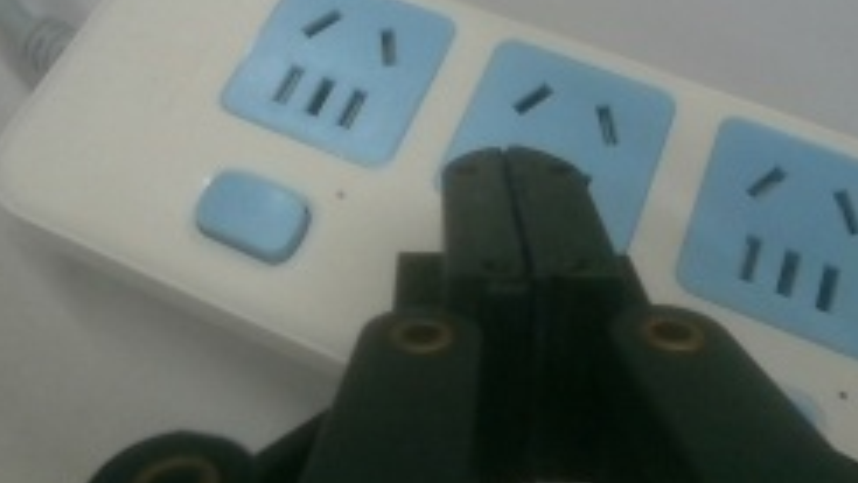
Dragging the power strip to the left in the image: away from the centre or toward the centre? -> away from the centre
To tow the power strip toward the nearer side edge of the picture, do you pull it right? -> no
